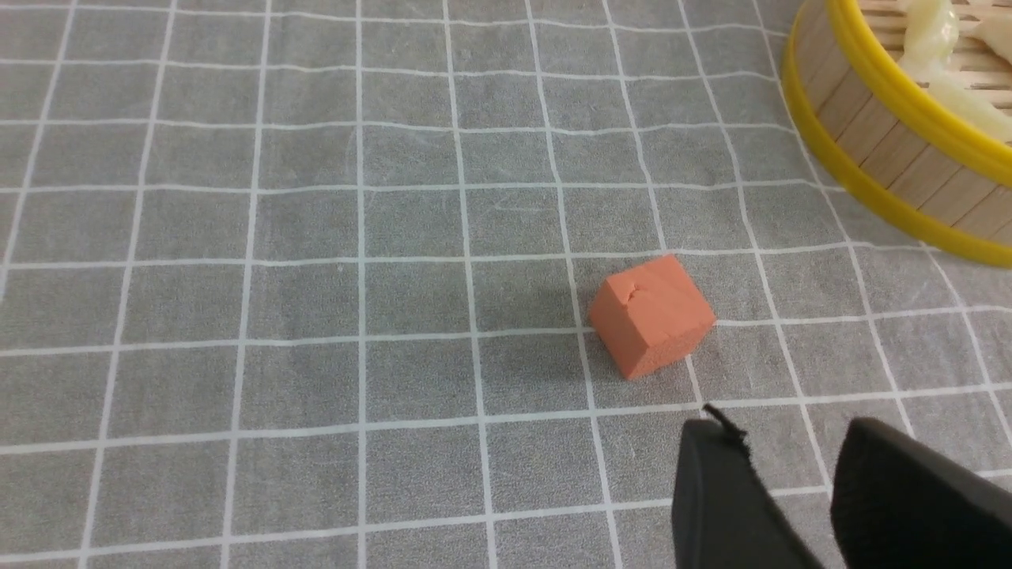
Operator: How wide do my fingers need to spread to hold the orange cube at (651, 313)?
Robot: 4.6 centimeters
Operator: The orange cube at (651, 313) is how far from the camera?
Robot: 29.1 centimeters
